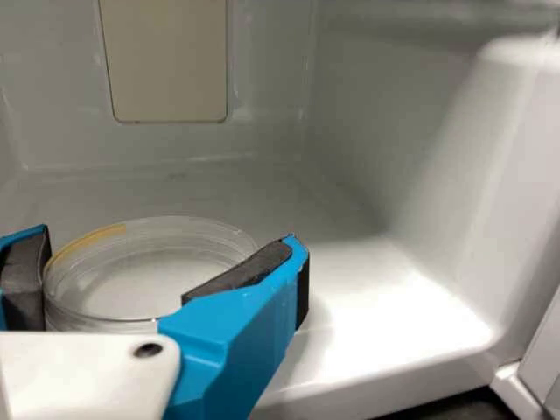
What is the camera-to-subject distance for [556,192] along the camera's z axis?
0.174 meters

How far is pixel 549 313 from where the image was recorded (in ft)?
0.646

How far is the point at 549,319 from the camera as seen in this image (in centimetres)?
19.7

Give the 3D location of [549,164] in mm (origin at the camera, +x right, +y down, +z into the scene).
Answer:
(121, -18, 174)

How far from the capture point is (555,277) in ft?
0.628

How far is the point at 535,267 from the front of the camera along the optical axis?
18.8cm

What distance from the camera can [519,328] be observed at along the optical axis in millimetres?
204

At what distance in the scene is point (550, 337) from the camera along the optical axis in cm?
19.6

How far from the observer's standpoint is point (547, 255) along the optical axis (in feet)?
0.605

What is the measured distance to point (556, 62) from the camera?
168mm
